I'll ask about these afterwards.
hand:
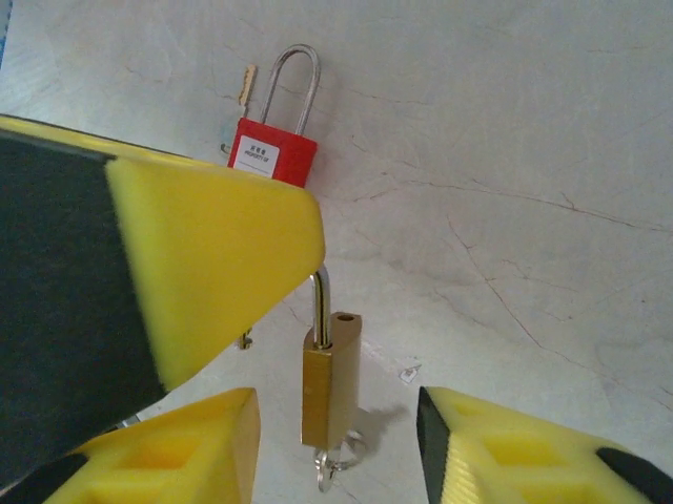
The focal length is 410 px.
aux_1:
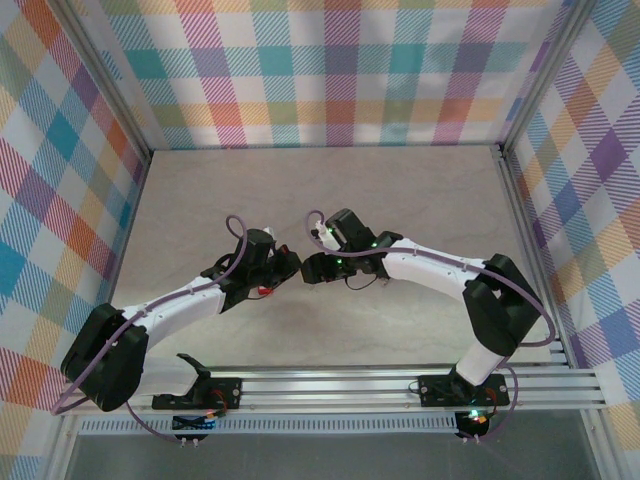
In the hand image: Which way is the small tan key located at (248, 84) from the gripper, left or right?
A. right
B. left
B. left
